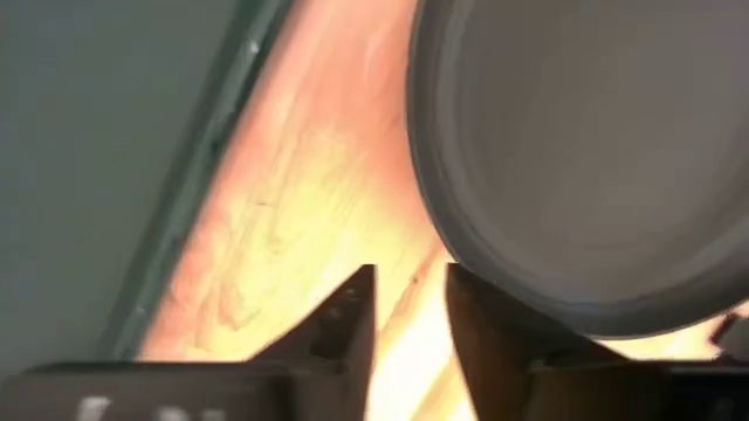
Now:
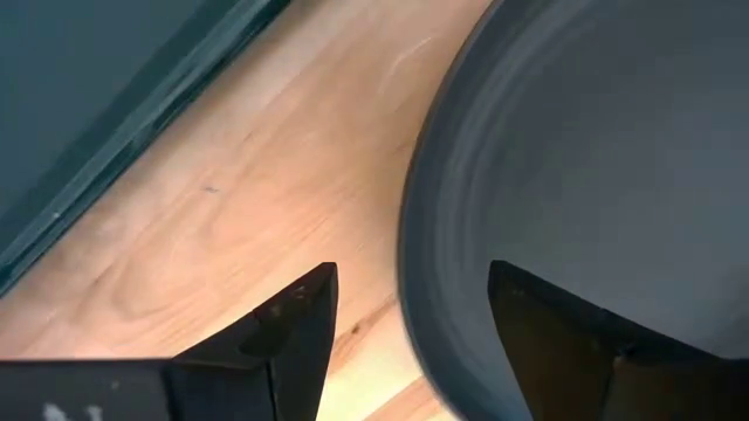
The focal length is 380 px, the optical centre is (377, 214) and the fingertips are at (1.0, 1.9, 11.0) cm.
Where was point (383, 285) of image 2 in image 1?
[423, 236]
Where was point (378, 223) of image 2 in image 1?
[401, 182]
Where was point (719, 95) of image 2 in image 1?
out of view
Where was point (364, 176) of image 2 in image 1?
[376, 150]
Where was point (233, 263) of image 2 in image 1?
[299, 257]
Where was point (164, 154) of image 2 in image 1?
[220, 189]
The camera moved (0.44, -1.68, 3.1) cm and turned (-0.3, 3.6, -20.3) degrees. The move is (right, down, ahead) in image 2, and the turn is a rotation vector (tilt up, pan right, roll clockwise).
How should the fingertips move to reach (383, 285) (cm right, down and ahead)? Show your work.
Same point in image 1: (423, 236)
Lens distortion: small
Corrected for the turn = (423, 236) rotated by (0.3, -3.6, 20.3) degrees = (389, 244)
Parallax in y = 244 - 285 = -41 px
Pixels from centre = 244 - 214 = 30 px
Depth = (focal length × move down - pixels from centre × move ahead) / parallax = (380 × (-1.68) - 30 × 3.1) / (-41) = (-638.4 - 93) / (-41) = -731.4 / (-41) = 17.8 cm
Right of the camera = (x - centre x) × depth / focal length = (383 - 377) × 17.8 / 380 = 0.3 cm
Down from the camera = (y - centre y) × depth / focal length = (285 - 214) × 17.8 / 380 = 3.3 cm
From the fingertips = (right, down, depth) - fingertips = (0.3, 3.3, 17.8) - (1.0, 1.9, 11.0) = (-0.7, 1.4, 6.8) cm
Would closing now pinch that exact spot? no
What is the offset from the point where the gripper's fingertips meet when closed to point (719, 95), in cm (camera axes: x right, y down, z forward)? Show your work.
Same point in image 1: out of view, so can't triangulate
Estimated depth ≈ 14.8 cm
Right of the camera ≈ 13.5 cm
Down from the camera ≈ -4.7 cm
From the fingertips = (right, down, depth) - fingertips = (13.5, -4.7, 14.8) - (1.0, 1.9, 11.0) = (12.5, -6.6, 3.8) cm
Would closing now pinch that exact spot? no
